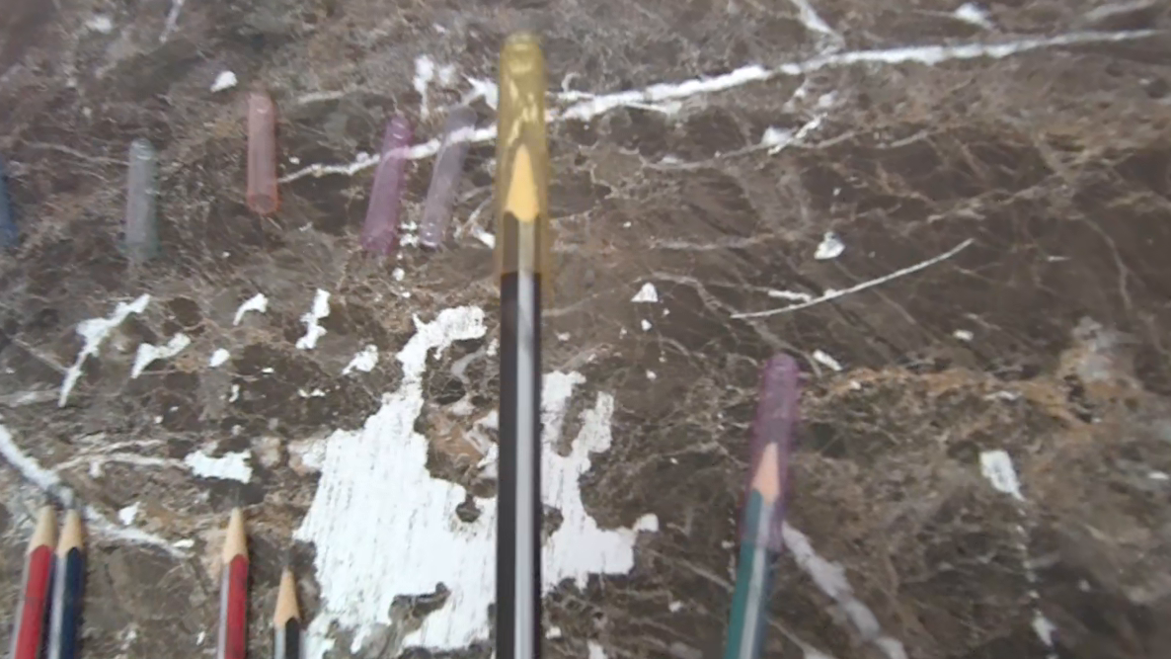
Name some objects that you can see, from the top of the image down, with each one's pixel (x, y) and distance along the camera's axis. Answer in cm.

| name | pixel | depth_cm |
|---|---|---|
| purple pencil cap | [445, 177] | 21.8 |
| purple pencil cap | [378, 235] | 22.0 |
| purple pencil cap | [776, 414] | 17.2 |

